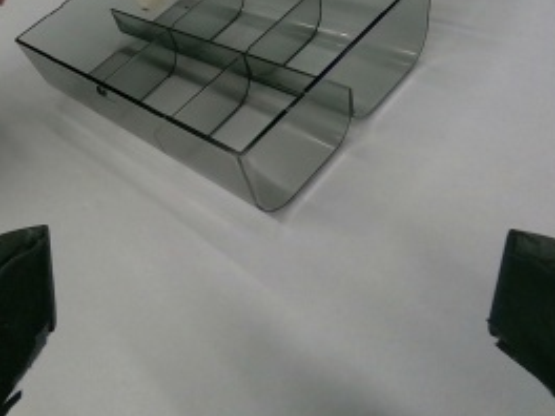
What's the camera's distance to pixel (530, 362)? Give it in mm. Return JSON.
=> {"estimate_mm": 83}
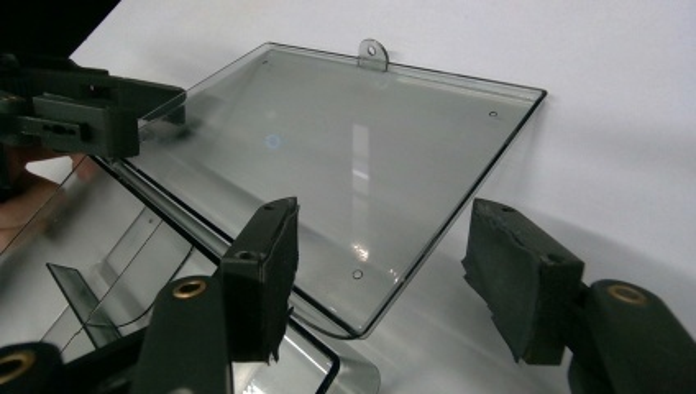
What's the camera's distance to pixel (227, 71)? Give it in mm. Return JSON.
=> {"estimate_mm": 260}
